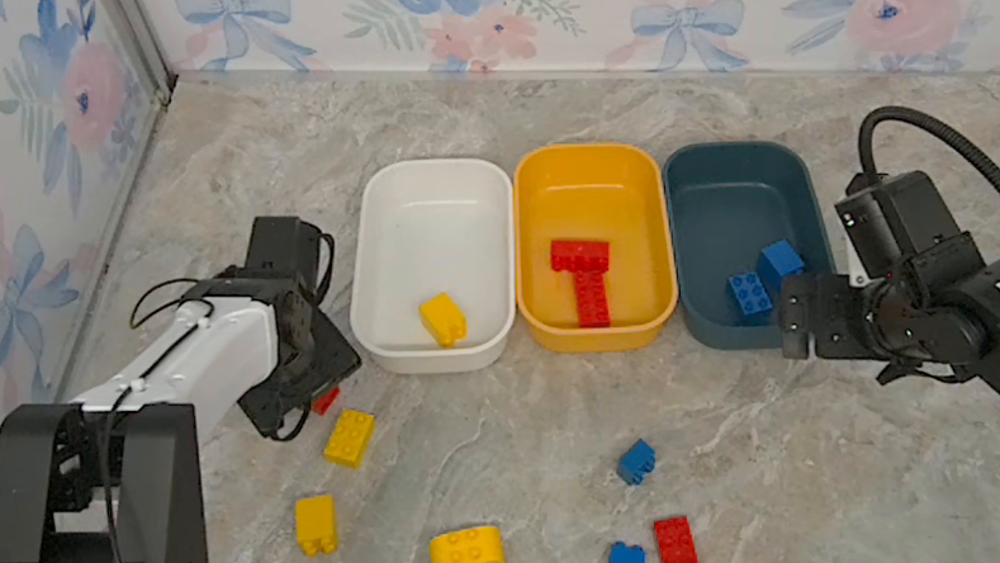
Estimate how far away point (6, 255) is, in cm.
93.3
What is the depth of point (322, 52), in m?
1.24
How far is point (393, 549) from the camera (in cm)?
85.8
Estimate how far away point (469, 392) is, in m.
0.96
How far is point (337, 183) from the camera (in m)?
1.12
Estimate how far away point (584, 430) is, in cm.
93.2
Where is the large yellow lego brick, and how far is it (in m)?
(467, 554), 0.820 m
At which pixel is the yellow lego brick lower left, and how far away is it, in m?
(314, 519), 0.857 m
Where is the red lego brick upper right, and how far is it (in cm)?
(567, 255), 103.3 cm
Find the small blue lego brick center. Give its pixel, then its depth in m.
(640, 458), 0.893 m
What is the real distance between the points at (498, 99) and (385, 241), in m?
0.25
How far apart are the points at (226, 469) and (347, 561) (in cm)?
15.1
